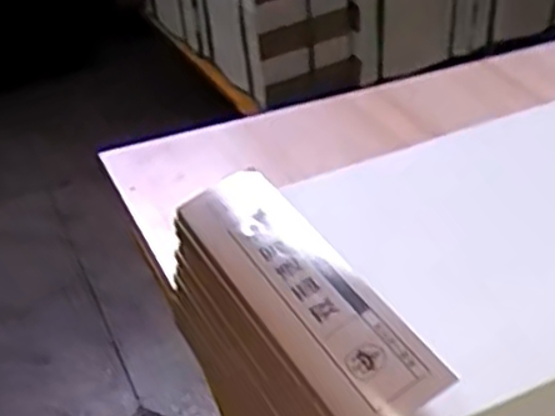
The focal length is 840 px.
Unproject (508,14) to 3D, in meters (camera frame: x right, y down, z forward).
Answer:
(0.636, -0.529, 2.371)

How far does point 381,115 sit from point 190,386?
0.97m

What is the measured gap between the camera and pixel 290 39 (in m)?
2.14

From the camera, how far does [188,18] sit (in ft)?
7.79

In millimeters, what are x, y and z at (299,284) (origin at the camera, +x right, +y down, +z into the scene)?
(14, 47, 518)

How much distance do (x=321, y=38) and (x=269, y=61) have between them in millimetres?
145

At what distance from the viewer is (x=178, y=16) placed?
2.35 metres

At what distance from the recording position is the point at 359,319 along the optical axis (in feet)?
1.59

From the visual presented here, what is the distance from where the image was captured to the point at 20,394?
1801mm

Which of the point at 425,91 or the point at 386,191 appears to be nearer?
the point at 386,191

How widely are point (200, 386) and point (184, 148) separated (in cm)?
91.0

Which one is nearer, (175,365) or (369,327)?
(369,327)

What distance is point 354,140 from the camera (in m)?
1.03

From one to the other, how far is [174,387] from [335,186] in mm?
1236

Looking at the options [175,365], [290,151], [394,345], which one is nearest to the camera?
[394,345]

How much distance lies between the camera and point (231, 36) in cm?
234.4

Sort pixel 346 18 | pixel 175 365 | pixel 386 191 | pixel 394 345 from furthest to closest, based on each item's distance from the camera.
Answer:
pixel 346 18 > pixel 175 365 > pixel 386 191 > pixel 394 345

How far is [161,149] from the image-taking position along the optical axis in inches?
37.22

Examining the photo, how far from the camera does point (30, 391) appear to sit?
1814 mm

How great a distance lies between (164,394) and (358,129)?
0.99 m

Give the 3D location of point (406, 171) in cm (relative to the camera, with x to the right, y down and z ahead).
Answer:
(10.5, -2.9, 68.5)

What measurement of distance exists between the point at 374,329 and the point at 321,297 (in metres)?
0.04

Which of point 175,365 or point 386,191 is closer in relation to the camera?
point 386,191
